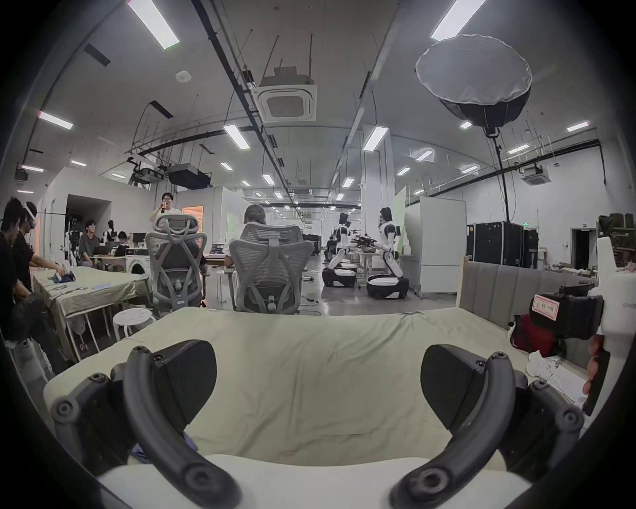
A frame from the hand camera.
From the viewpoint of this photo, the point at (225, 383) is 1.5 ft away.
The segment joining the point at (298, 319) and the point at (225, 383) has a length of 2.0 ft.
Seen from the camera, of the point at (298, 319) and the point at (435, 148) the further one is the point at (435, 148).
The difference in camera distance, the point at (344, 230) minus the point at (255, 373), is 10.7 ft.
